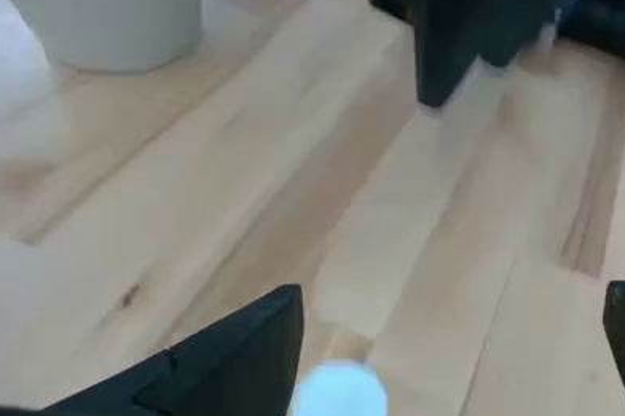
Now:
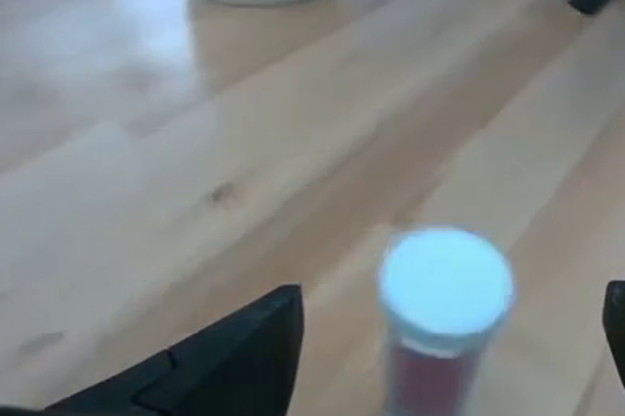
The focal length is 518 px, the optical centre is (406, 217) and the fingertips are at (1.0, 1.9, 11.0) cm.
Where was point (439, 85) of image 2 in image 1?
[318, 147]
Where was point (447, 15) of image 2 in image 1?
[317, 64]
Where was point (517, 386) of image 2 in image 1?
out of view
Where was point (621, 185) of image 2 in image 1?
[476, 234]
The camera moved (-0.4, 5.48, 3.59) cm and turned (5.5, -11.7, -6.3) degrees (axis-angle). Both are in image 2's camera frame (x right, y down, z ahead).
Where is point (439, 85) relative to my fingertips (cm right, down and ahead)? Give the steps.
Same point in image 1: (318, 147)
Lens distortion: small
With the camera's turn undone = (318, 147) rotated by (-5.5, 11.7, 6.3) degrees = (430, 194)
Shift in y = 194 - 85 = 109 px
Pixels from centre = 194 - 217 = -23 px
Depth = (focal length * move down - pixels from centre * move ahead) / shift = (518 * 5.48 - (-23) * 3.59) / 109 = (2838.64 - (-82.57)) / 109 = 2921.21 / 109 = 26.8 cm
Right of the camera = (x - centre x) * depth / focal length = (439 - 406) * 26.8 / 518 = 1.7 cm
Down from the camera = (y - centre y) * depth / focal length = (85 - 217) * 26.8 / 518 = -6.8 cm
Offset = (right, down, depth) - fingertips = (1.7, -6.8, 26.8) - (1.0, 1.9, 11.0) = (0.7, -8.7, 15.8) cm
If I closed now, would that point be between the fingertips? no
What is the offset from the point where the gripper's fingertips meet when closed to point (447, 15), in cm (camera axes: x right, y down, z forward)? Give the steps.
Same point in image 1: (317, 64)
Lens distortion: small
With the camera's turn undone = (317, 64) rotated by (-5.5, 11.7, 6.3) degrees = (438, 115)
Shift in y = 115 - 15 = 100 px
Pixels from centre = 115 - 217 = -102 px
Depth = (focal length * move down - pixels from centre * move ahead) / shift = (518 * 5.48 - (-102) * 3.59) / 100 = (2838.64 - (-366.18)) / 100 = 3204.82 / 100 = 32.0 cm
Right of the camera = (x - centre x) * depth / focal length = (447 - 406) * 32.0 / 518 = 2.5 cm
Down from the camera = (y - centre y) * depth / focal length = (15 - 217) * 32.0 / 518 = -12.5 cm
Offset = (right, down, depth) - fingertips = (2.5, -12.5, 32.0) - (1.0, 1.9, 11.0) = (1.5, -14.4, 21.0) cm
If I closed now, would that point be between the fingertips? no
